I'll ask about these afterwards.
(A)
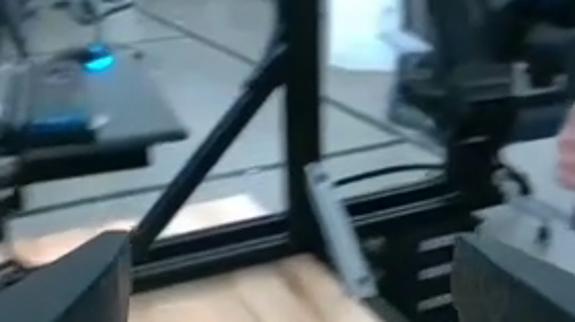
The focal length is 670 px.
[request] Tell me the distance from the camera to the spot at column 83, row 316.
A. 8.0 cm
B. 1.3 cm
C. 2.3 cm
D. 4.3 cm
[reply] A
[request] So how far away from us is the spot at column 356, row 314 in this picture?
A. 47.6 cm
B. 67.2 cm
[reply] B
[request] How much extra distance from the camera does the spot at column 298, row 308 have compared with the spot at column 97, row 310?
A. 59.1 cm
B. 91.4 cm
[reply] A
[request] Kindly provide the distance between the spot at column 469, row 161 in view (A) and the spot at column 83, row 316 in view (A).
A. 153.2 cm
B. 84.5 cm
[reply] B
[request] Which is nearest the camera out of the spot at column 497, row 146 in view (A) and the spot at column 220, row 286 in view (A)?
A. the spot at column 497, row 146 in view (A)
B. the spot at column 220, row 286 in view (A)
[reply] B
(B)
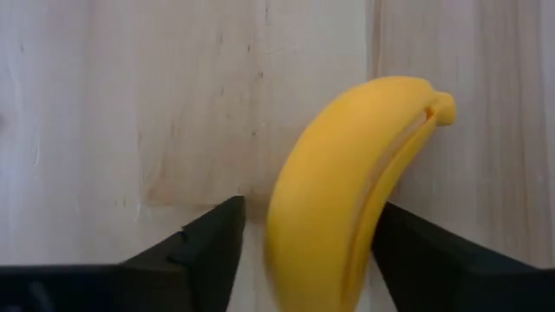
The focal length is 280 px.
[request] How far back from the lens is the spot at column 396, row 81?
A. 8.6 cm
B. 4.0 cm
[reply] A
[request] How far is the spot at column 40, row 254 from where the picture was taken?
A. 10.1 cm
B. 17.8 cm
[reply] A
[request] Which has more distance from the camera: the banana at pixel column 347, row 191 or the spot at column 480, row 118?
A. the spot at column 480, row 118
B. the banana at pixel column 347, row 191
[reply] A
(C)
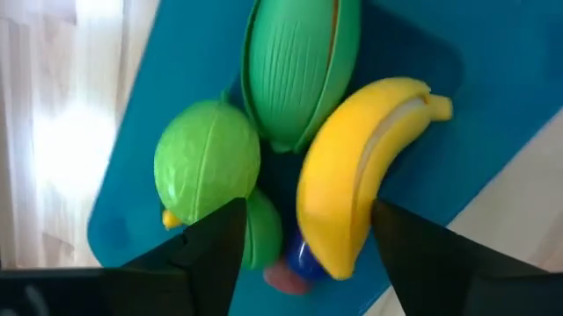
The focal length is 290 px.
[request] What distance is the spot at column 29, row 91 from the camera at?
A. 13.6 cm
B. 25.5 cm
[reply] B
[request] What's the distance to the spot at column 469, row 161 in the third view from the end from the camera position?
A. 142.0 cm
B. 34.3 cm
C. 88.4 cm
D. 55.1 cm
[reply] C
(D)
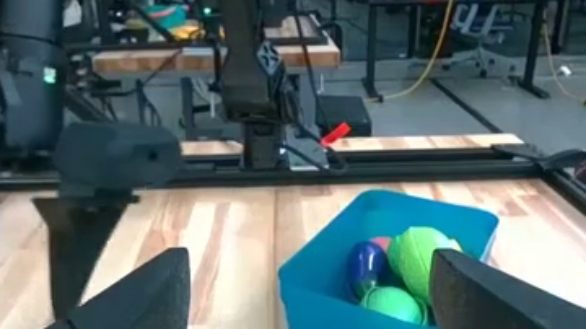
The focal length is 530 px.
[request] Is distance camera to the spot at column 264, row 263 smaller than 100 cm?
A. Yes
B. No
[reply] A
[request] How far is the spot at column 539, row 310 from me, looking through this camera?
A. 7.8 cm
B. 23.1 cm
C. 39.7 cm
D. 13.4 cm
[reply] A
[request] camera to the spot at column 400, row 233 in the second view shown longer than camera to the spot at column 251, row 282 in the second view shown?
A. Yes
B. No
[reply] B
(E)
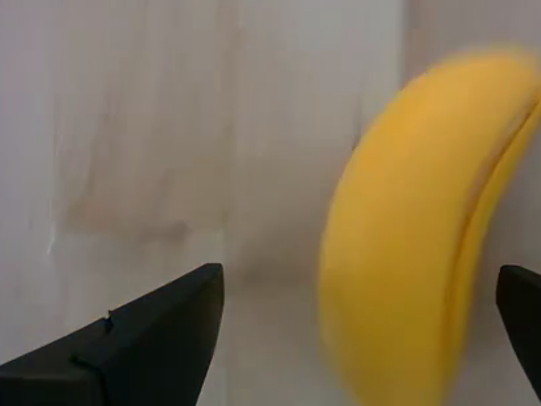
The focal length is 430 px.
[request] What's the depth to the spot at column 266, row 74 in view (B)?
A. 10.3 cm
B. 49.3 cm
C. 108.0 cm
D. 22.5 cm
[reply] A
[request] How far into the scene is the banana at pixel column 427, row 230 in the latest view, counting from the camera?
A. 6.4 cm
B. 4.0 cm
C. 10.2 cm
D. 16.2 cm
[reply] C
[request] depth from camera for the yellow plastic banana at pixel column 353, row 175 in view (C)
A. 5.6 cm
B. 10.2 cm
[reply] B
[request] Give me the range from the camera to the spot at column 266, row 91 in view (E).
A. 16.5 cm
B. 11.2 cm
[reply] B
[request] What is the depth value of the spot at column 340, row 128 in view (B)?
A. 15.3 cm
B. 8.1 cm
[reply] B
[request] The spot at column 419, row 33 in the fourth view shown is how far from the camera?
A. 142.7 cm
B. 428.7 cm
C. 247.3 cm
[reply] B
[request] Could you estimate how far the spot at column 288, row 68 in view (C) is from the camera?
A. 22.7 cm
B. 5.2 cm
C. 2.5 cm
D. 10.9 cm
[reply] D
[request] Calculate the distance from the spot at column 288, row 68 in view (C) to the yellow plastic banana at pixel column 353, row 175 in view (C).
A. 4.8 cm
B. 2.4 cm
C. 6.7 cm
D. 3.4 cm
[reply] A
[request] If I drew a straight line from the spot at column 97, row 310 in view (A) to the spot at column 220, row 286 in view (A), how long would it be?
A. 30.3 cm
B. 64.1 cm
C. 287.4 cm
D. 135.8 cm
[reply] B
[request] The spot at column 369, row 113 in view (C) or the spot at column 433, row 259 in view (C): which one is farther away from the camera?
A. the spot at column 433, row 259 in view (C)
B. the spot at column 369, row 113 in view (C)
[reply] B
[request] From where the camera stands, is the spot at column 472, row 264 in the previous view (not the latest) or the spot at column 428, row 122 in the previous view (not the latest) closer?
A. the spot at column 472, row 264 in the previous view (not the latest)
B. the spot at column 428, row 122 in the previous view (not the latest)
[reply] A
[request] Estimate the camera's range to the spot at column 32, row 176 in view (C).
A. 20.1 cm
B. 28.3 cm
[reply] B
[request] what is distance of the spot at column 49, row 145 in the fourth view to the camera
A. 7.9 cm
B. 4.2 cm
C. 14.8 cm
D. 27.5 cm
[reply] D
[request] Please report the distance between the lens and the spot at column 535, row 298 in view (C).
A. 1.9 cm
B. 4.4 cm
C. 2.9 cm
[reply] B
